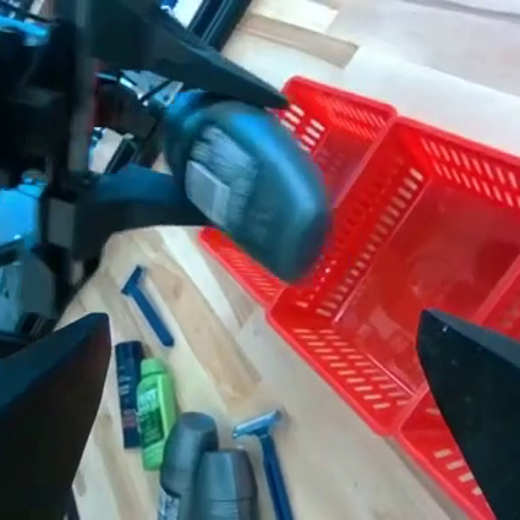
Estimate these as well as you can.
Compute the distance between the fingertips and the bottle at [156, 412].
[1] 34.3 centimetres [2] 67.1 centimetres

1

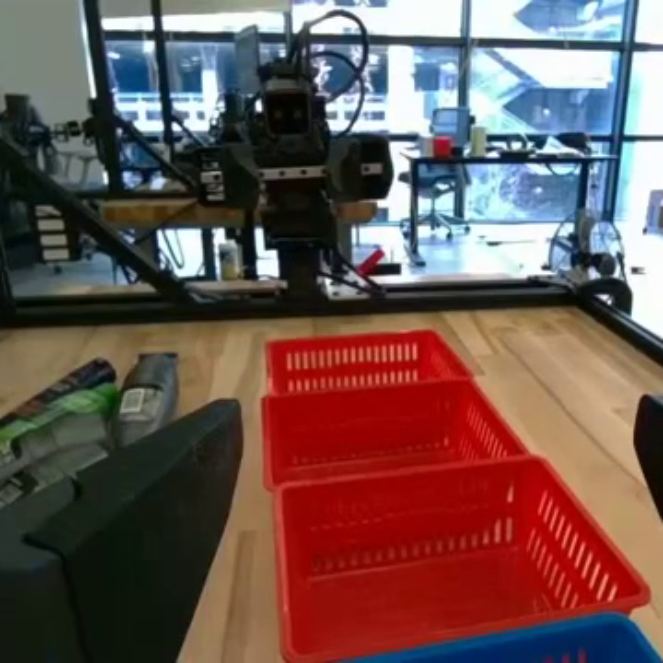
Compute the distance between the fingertips and the blue basket at [603, 638].
[1] 60.4 centimetres [2] 32.2 centimetres [3] 17.1 centimetres

3

